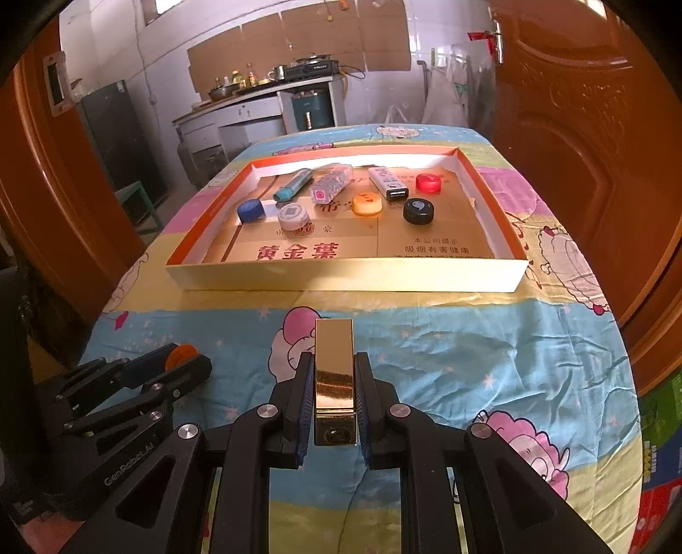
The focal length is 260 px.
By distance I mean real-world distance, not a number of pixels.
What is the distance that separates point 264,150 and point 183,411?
1.700ft

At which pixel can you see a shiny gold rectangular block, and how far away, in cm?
[333, 341], 11.9 cm

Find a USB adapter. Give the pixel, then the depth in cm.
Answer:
(389, 183), 26.3 cm

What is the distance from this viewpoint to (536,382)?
0.123m

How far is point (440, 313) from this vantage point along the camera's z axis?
6.71 inches

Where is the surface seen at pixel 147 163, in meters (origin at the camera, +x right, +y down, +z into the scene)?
(-1.906, -1.302, 1.909)

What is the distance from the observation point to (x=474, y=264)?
0.506 feet

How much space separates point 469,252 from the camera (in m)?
0.202

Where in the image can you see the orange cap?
[181,354]

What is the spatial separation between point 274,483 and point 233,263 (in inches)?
6.02

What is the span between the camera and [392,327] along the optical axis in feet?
0.555

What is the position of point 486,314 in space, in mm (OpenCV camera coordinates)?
(106, 16, 163)

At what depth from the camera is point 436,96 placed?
3.426ft

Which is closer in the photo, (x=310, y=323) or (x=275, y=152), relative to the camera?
(x=310, y=323)

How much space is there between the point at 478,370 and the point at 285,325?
13.2cm

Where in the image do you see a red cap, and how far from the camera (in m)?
[428,183], 0.263 m

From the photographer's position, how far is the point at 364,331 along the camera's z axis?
0.560ft

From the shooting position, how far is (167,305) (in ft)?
0.711

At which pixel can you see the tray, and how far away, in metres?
(341, 279), 0.186 metres

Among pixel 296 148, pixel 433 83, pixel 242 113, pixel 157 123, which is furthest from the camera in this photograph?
pixel 157 123

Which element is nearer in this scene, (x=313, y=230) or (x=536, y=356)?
(x=536, y=356)

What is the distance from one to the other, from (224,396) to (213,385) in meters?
0.013
